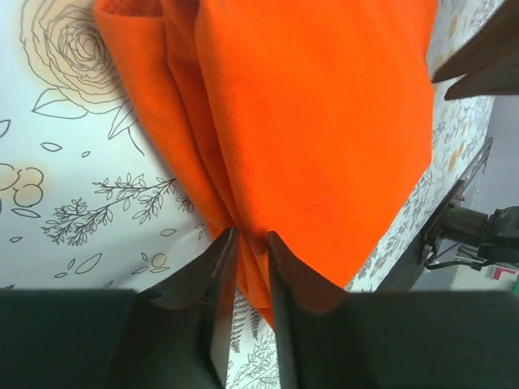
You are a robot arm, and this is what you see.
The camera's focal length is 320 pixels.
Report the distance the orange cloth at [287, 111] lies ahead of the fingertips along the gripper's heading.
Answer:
Close to 0.052 m.
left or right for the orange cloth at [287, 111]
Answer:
For the orange cloth at [287, 111], it's right.
